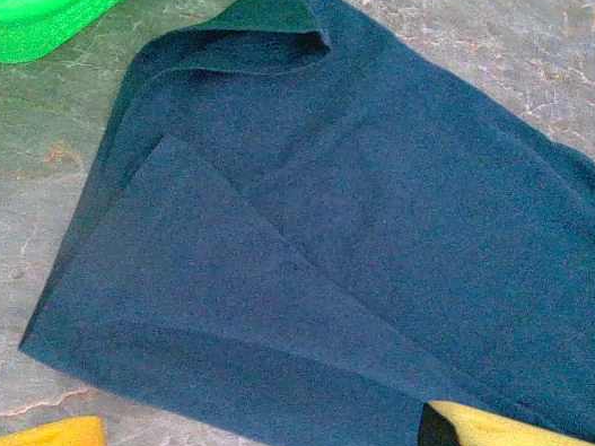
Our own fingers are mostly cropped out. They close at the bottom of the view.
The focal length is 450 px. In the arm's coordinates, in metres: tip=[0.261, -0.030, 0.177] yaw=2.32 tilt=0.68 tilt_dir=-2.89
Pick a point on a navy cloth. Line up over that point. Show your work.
Navy cloth: pixel (320, 243)
Where the gripper would land: (157, 362)
Error right in the image ≈ 0.103 m
Error up in the image ≈ 0.072 m
Image right, in the arm's axes = (cos(yaw), sin(yaw)) = (cos(2.32), sin(2.32)) = (-0.681, 0.732)
Image up, in the arm's axes = (-sin(yaw), cos(yaw)) = (-0.732, -0.681)
Move = error right · image right + error up · image up = 0.103 · (-0.681, 0.732) + 0.072 · (-0.732, -0.681) = (-0.123, 0.026) m
New position = tip + move = (0.261, -0.030) + (-0.123, 0.026) = (0.138, -0.004) m
Distance to move = √((-0.123)² + 0.026²) = 0.126 m
Lined up to begin with (within 0.02 m)? 0.126 ≥ 0.02, so no
